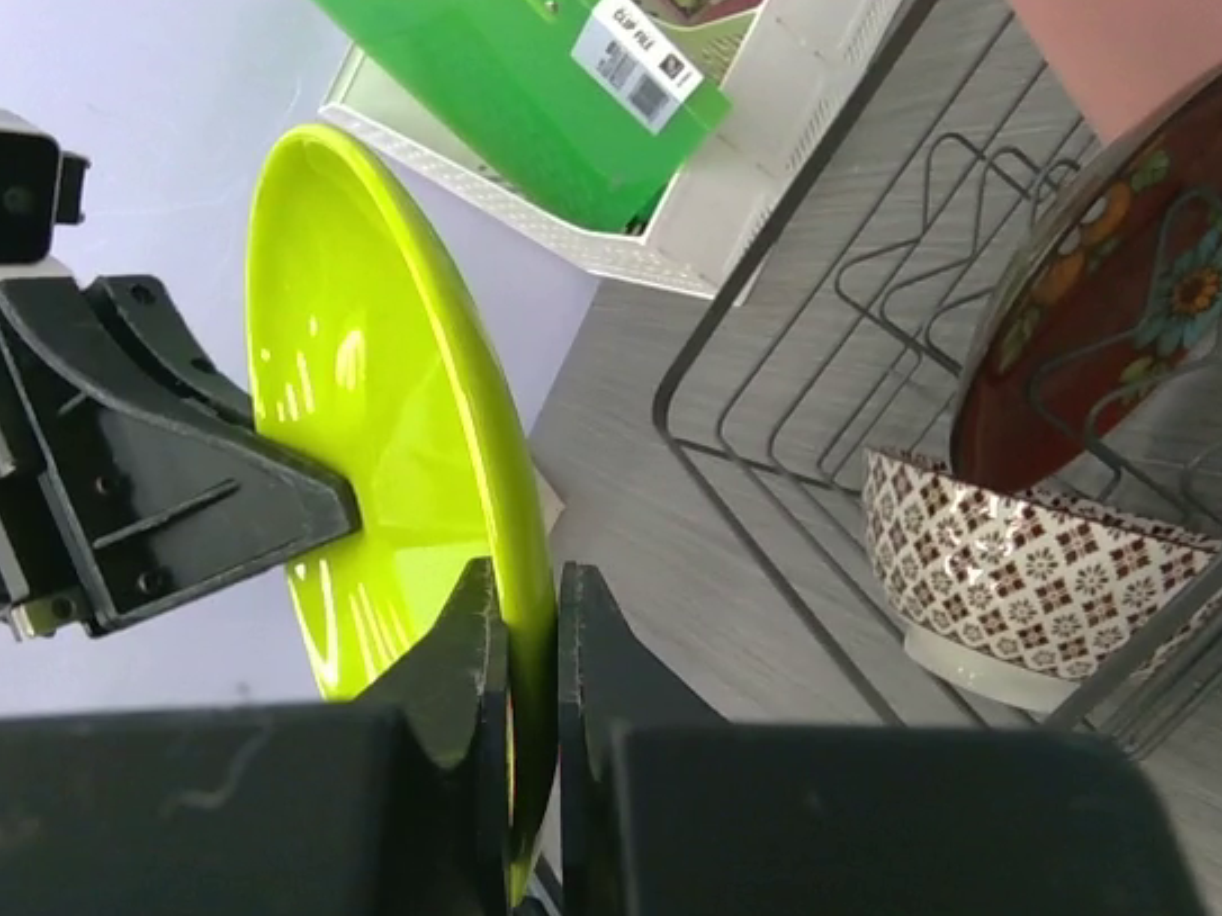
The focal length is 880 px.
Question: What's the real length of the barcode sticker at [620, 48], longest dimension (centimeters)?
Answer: about 6.9cm

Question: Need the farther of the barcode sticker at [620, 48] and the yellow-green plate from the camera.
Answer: the barcode sticker

